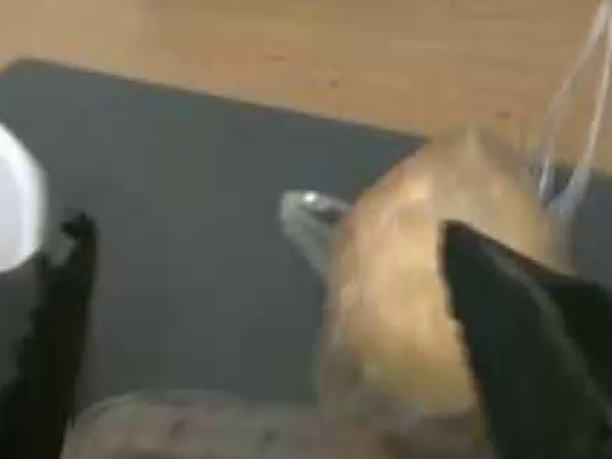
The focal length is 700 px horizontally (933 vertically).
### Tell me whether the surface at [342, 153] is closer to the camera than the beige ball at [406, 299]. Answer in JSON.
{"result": false}

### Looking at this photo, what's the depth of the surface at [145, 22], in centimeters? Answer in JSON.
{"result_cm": 53.3}

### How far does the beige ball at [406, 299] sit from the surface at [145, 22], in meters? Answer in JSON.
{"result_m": 0.359}

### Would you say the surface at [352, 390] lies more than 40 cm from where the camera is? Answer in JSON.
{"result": false}

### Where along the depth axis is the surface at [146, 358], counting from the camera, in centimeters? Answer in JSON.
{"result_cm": 30.4}

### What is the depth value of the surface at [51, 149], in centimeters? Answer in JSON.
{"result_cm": 43.1}

